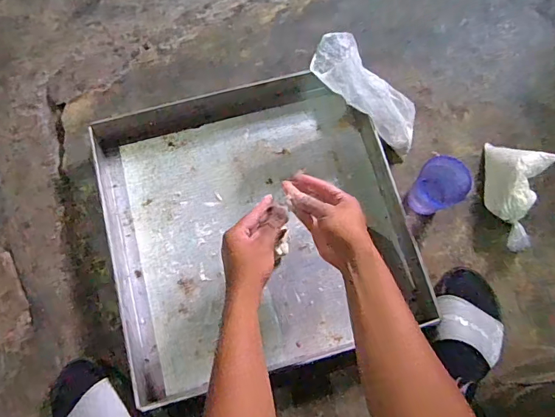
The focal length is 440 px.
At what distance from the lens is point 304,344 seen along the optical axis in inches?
26.77

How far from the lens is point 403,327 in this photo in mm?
470

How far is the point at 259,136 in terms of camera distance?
2.514 ft

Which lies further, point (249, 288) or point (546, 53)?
point (546, 53)

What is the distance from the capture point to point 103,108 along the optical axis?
77.5 cm

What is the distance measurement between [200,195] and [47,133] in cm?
29.5

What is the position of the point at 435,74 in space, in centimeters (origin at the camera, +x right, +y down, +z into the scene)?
(28.8, -24.4, 79.6)

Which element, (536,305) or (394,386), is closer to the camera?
(394,386)

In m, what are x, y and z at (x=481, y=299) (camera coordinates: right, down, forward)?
(0.313, 0.139, 0.672)

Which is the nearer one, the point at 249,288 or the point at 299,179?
the point at 249,288

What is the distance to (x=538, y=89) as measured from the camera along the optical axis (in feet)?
2.568

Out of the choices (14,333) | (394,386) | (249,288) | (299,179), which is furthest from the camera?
(14,333)

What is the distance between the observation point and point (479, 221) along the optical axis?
0.735m

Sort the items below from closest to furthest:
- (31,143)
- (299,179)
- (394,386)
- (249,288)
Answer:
(394,386) → (249,288) → (299,179) → (31,143)

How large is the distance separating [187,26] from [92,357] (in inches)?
23.54

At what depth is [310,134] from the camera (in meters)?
0.755

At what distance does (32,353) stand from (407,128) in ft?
2.301

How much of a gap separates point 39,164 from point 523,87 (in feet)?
2.844

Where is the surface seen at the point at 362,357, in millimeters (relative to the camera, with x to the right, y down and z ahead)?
(91, 158, 468)

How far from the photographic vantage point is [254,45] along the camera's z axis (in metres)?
0.811

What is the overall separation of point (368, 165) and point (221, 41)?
356 mm

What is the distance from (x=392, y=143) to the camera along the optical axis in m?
0.734

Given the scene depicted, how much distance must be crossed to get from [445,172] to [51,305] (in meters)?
0.645
